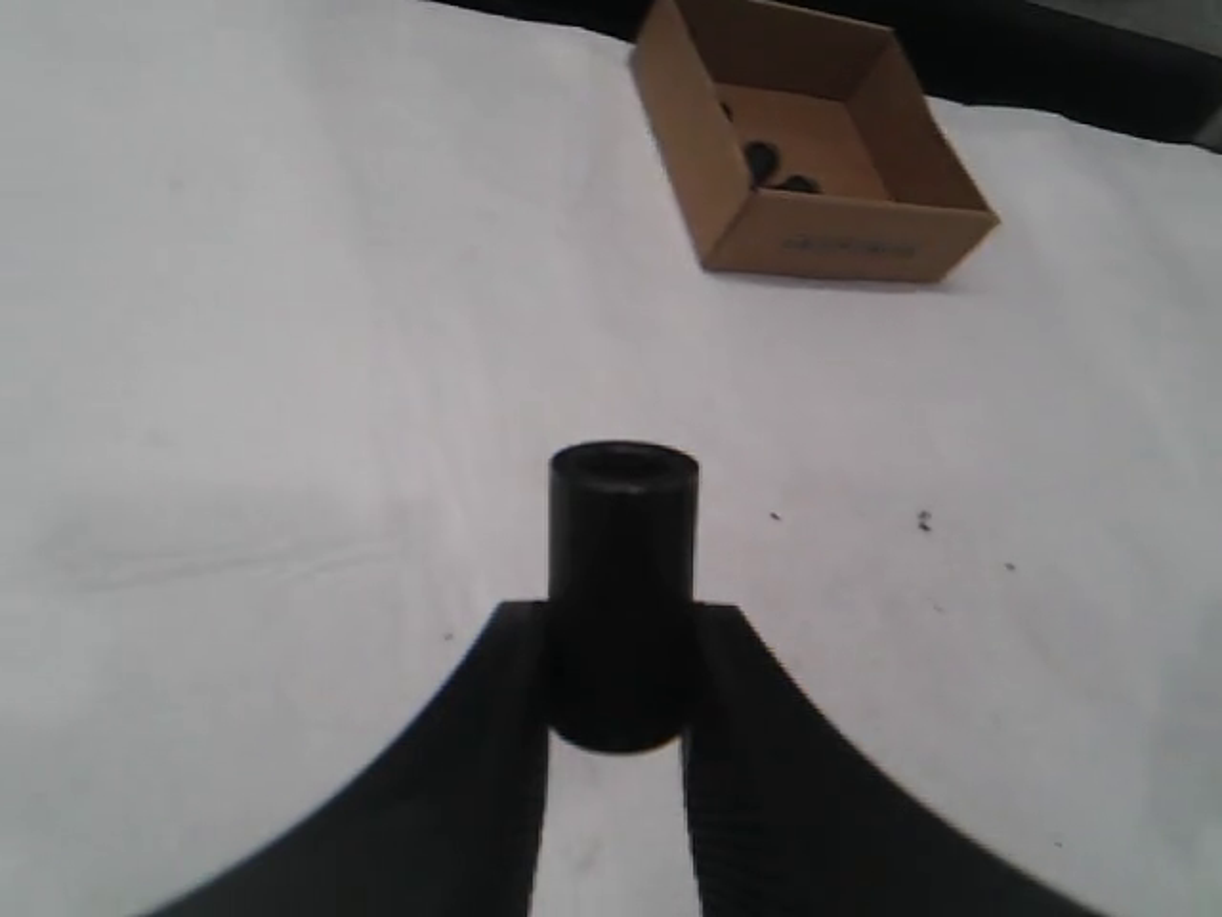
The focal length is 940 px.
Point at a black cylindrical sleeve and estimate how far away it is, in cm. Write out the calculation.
Pixel: (625, 572)
Opposite edges: (620, 442), (620, 753)
Size in pixels = 753 − 442 = 311 px
Physical size ≈ 3.9 cm
Distance = focal length × physical size ÷ size in pixels = 940 × 3.9 ÷ 311 = 11.8 cm
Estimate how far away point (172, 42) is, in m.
0.382
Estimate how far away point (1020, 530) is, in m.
0.419
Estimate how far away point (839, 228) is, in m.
0.428
